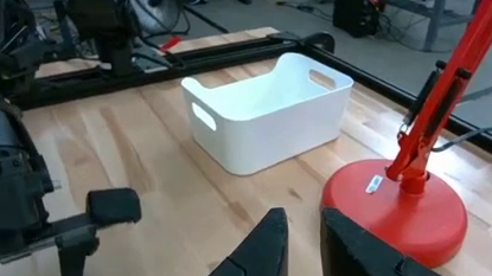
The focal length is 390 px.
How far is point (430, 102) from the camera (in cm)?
34.5
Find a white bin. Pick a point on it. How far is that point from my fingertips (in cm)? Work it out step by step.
Where the fingertips would meet: at (311, 229), depth: about 10.9 cm
White bin: at (264, 117), depth: about 42.7 cm
Forward = object depth - fingertip depth = 42.7 - 10.9 = 31.8 cm
Right of the fingertips: about -2.0 cm
Down from the fingertips: about -6.9 cm
Straight-line distance = sqrt(forward^2 + right^2 + down^2) = sqrt(31.8^2 + (-2.0)^2 + (-6.9)^2) = 32.6 cm
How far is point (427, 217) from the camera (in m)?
0.376
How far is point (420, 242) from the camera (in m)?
0.349
